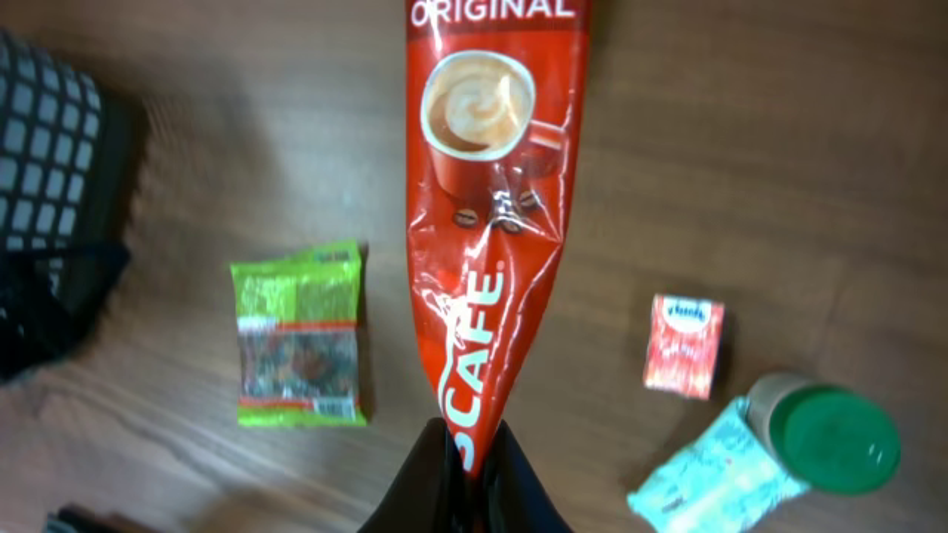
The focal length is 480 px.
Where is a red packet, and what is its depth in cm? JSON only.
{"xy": [686, 319], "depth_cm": 37.8}
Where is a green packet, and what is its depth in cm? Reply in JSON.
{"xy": [298, 289], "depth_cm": 48.8}
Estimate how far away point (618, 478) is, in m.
0.411
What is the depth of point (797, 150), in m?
0.395
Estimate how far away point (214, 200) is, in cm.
52.2
